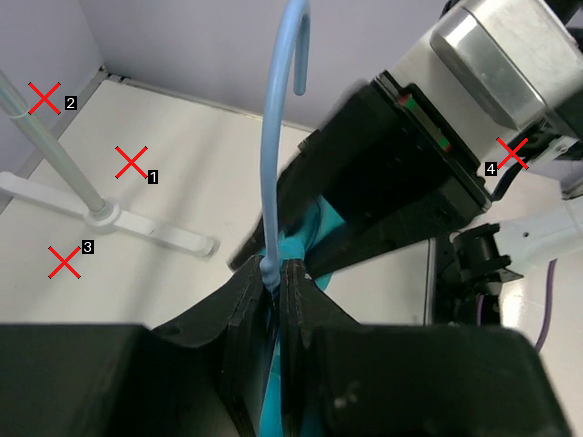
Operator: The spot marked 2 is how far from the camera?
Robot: That's 63.2 centimetres.
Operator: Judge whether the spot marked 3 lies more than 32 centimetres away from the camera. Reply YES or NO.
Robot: YES.
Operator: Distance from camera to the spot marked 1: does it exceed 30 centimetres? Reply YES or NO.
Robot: YES.
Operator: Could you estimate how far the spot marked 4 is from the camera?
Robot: 24.0 centimetres or so.
